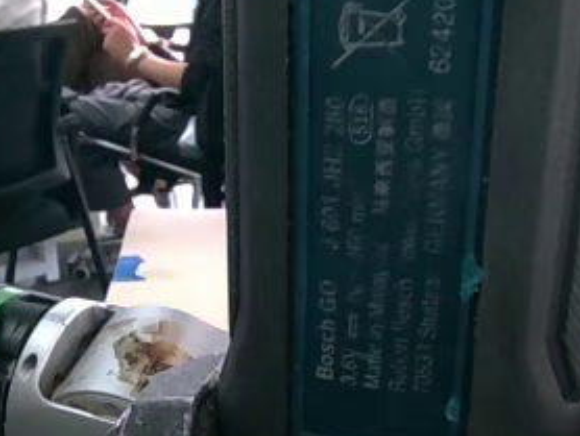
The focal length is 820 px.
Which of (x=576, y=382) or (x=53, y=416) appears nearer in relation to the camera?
(x=576, y=382)

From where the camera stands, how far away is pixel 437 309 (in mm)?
64

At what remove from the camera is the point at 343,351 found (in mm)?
67

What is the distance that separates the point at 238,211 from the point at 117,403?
0.601 ft

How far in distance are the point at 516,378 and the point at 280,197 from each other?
0.079ft

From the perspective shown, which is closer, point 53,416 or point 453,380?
point 453,380

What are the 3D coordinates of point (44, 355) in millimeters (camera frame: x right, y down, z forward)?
(-73, 42, 252)

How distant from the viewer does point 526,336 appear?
65 mm

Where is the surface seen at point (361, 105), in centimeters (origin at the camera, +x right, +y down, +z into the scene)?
(0.5, -0.8, 6.2)

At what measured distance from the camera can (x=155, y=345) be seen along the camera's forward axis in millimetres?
253

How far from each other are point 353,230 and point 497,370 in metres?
0.016

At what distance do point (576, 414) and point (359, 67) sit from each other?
35 millimetres

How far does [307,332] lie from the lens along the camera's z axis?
0.221ft

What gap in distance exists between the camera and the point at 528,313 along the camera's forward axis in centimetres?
6.4

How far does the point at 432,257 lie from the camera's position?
0.063 m

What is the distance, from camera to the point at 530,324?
0.211 feet

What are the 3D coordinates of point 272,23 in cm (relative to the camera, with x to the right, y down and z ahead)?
(-0.1, -1.5, 6.4)

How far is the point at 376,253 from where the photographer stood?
6.4cm

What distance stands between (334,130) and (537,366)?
0.025 meters
